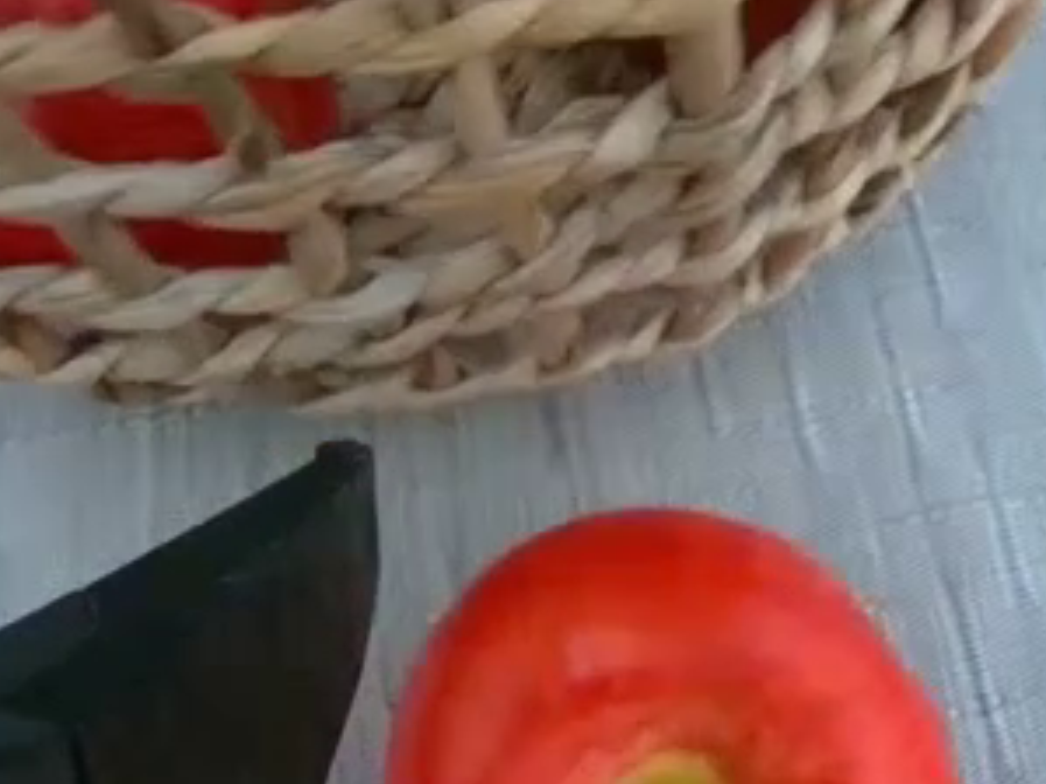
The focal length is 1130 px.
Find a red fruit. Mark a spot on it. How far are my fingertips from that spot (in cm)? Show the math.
Where the fingertips would meet: pixel (751, 483), depth ≈ 10.9 cm
Red fruit: pixel (669, 757), depth ≈ 12.5 cm
Ahead = object depth - fingertip depth = 12.5 - 10.9 = 1.6 cm
Right of the fingertips ≈ -0.7 cm
Down from the fingertips ≈ 3.3 cm
Straight-line distance = √(ahead² + right² + down²) = √(1.6² + (-0.7)² + 3.3²) = 3.7 cm
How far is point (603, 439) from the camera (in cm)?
20.3
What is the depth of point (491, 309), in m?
0.151
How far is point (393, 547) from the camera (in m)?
0.194
